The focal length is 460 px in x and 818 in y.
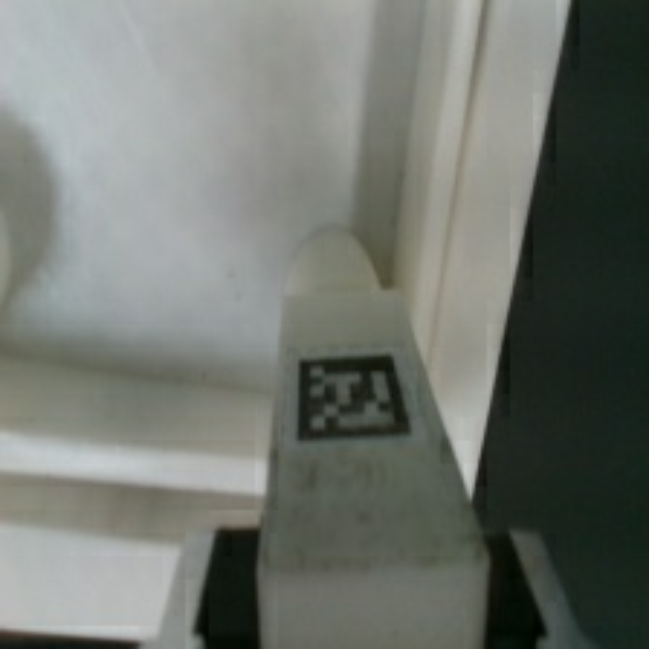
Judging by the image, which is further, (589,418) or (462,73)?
(589,418)

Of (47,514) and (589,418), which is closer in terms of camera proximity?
(47,514)

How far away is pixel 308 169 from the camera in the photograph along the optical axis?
14.5 centimetres

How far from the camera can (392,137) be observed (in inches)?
5.75

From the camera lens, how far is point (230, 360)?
15.3cm

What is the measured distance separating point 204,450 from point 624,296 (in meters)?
0.15

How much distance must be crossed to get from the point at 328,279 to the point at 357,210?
0.02m

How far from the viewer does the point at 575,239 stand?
16.3 cm

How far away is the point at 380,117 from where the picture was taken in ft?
0.47

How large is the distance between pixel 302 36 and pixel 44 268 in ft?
0.29

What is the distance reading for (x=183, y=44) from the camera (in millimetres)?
133

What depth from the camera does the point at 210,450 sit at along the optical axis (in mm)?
133

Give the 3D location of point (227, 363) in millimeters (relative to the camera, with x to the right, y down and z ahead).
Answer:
(-34, 8, 154)

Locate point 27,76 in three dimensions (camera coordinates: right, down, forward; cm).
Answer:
(-8.5, -3.8, 12.9)

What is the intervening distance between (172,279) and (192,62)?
38 millimetres

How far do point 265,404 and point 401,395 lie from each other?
0.08 m

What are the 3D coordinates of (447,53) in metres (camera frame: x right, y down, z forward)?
(0.030, -0.039, 0.118)

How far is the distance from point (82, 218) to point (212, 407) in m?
0.05

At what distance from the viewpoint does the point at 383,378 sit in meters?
0.09

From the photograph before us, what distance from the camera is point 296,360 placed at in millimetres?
89

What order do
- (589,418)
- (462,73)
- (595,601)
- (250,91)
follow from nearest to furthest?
(462,73), (250,91), (589,418), (595,601)

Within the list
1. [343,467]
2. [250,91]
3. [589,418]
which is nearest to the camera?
[343,467]
